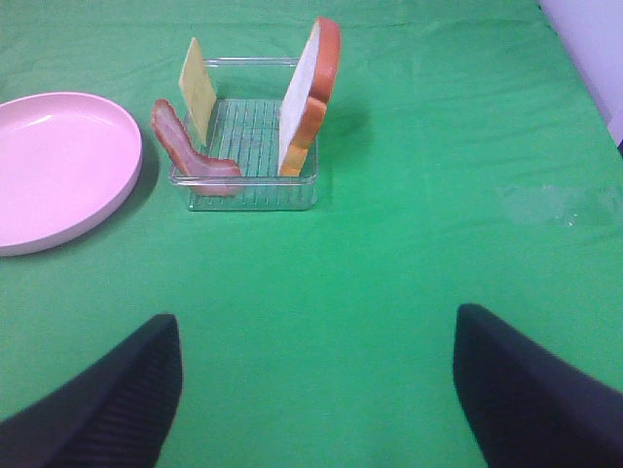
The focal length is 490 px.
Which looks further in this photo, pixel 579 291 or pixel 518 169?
pixel 518 169

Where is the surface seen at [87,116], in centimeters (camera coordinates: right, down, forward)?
(-24.6, -11.0, 53.7)

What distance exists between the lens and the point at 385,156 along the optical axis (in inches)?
20.17

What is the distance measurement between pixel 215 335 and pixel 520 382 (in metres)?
0.322

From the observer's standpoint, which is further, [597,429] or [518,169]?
[518,169]

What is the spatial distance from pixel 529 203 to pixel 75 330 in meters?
0.416

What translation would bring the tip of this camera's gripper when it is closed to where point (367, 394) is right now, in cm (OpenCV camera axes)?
(4.0, 9.7, 23.2)

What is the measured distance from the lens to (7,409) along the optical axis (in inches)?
13.70

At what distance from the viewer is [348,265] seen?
0.424m

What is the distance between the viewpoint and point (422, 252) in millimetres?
433

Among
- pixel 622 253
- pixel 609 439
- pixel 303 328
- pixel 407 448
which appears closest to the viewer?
pixel 609 439

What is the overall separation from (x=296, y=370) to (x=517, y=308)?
7.29 inches

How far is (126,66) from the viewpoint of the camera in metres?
0.618

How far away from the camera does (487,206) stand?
1.533 ft

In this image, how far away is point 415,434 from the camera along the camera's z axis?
33.5cm

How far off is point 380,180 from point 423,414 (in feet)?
0.748

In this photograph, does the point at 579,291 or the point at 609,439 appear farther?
the point at 579,291

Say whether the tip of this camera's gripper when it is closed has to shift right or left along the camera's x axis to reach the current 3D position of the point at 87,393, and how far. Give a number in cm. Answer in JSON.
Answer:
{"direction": "left", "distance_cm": 3.7}

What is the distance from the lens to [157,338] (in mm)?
102

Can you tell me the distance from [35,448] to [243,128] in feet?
1.626

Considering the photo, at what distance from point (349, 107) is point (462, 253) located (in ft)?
0.740

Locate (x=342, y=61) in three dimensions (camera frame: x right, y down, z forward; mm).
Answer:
(39, -198, 625)

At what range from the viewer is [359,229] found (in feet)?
1.477

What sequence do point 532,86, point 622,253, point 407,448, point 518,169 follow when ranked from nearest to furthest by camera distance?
point 407,448, point 622,253, point 518,169, point 532,86

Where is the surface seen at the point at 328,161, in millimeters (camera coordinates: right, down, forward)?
(18, -58, 508)

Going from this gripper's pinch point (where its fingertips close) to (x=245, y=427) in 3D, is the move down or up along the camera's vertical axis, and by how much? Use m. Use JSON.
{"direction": "down", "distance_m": 0.114}

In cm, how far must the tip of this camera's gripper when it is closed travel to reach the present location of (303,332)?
27.0
